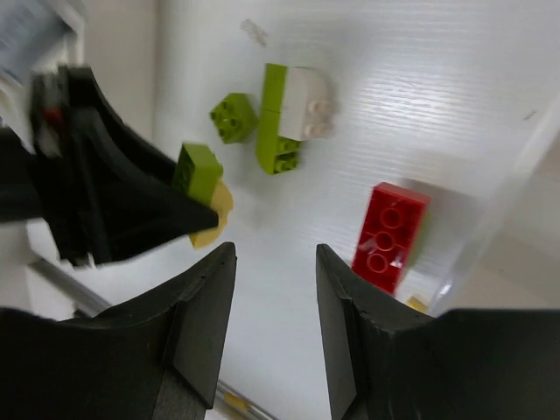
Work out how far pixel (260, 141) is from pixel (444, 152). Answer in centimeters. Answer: ~12.9 cm
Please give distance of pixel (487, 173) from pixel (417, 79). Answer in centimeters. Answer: ~7.3 cm
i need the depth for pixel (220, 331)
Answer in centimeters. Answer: ~11.9 cm
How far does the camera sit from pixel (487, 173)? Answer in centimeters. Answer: ~20.8 cm
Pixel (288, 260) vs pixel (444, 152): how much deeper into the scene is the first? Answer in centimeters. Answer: ~9.4 cm
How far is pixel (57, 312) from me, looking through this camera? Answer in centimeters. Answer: ~65.6 cm
